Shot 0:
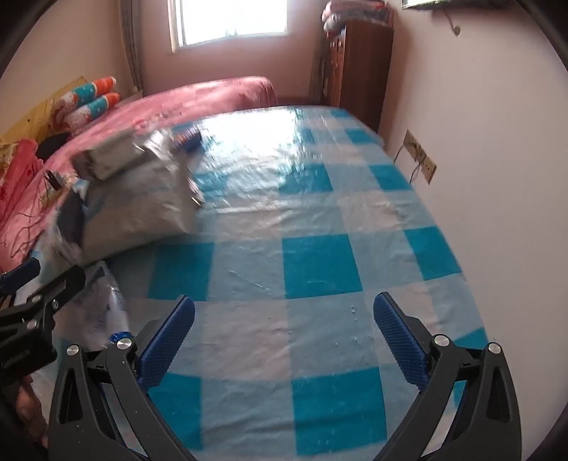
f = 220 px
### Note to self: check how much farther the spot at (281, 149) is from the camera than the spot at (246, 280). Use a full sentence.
Relative to the camera, the spot at (281, 149) is deeper than the spot at (246, 280) by 0.118m.

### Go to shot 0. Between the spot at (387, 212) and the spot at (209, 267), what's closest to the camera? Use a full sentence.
Looking at the spot at (387, 212) and the spot at (209, 267), what sits nearer the lens is the spot at (209, 267).

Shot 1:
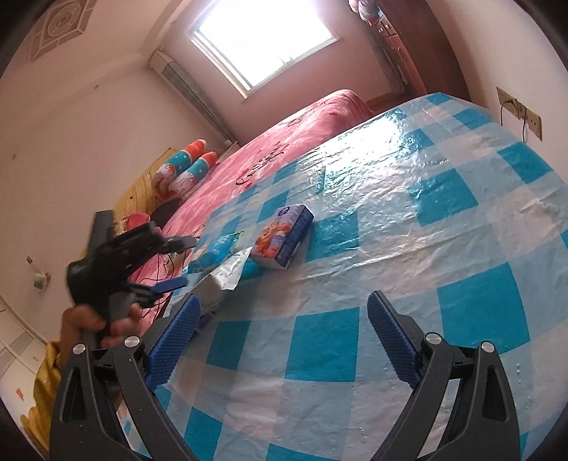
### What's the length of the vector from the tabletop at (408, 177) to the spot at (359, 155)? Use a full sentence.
Measured in 3D, the distance from the tabletop at (408, 177) to the spot at (359, 155) is 0.106m.

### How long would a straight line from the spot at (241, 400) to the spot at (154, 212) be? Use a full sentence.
The vector from the spot at (241, 400) to the spot at (154, 212) has a length of 2.114m.

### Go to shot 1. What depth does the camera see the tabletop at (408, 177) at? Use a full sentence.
In camera coordinates, the tabletop at (408, 177) has a depth of 0.198m.

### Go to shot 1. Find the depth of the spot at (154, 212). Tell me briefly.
The spot at (154, 212) lies at roughly 1.829m from the camera.

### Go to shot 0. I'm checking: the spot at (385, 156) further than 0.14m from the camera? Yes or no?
Yes.

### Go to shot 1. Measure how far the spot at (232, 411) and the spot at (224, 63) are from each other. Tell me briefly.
The spot at (232, 411) and the spot at (224, 63) are 3.211m apart.

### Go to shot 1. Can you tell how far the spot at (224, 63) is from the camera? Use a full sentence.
The distance from the camera to the spot at (224, 63) is 2.135m.

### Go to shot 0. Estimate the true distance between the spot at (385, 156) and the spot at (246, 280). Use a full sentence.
The Euclidean distance from the spot at (385, 156) to the spot at (246, 280) measures 0.238m.

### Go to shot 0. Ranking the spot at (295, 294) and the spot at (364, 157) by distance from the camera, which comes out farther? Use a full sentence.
Comparing the spot at (295, 294) with the spot at (364, 157), the object at greater depth is the spot at (364, 157).

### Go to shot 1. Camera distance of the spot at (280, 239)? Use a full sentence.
The z-distance from the camera to the spot at (280, 239) is 0.225m.

